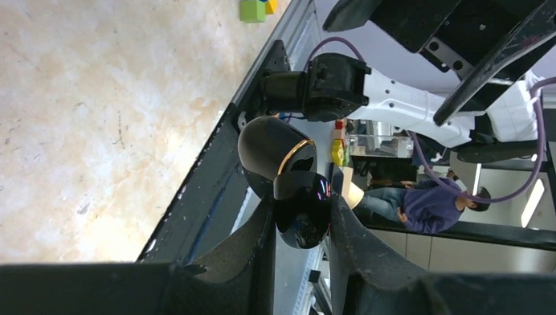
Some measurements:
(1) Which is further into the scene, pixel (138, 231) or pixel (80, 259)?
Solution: pixel (138, 231)
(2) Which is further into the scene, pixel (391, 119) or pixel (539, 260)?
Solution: pixel (539, 260)
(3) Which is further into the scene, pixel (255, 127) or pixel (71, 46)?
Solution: pixel (71, 46)
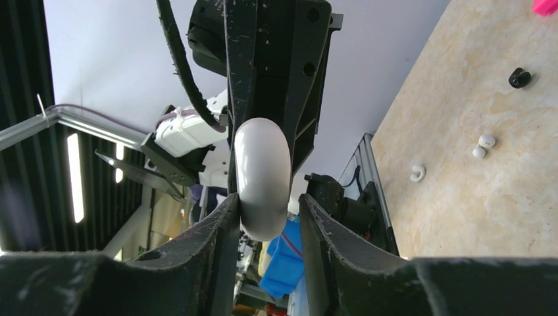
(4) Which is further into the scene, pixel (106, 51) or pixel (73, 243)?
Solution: pixel (73, 243)
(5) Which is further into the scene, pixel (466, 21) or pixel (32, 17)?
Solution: pixel (32, 17)
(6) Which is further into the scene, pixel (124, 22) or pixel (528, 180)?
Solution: pixel (124, 22)
